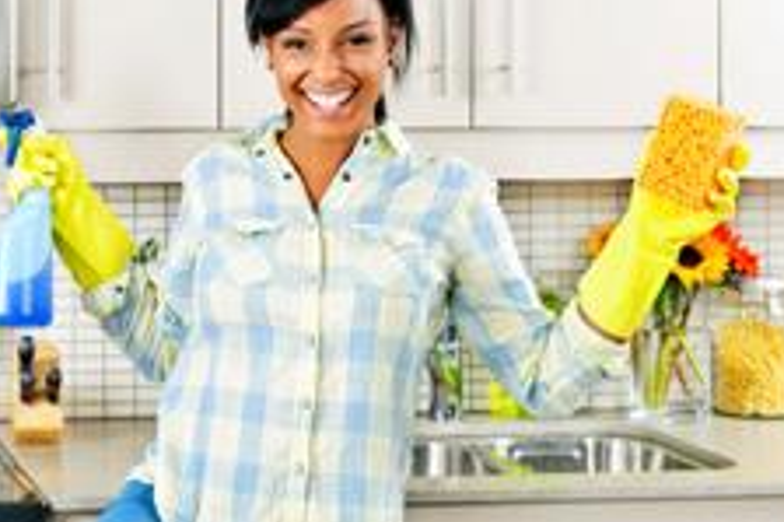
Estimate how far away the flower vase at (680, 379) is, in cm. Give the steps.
Opposite edges: (690, 325), (690, 420)
Actual size ≈ 16.6 cm
Size in pixels = 420 − 325 = 95 px
Focal length ≈ 2140 px
Distance from the camera = focal length × actual size / size in pixels = 2140 × 16.6 / 95 = 373.9 cm
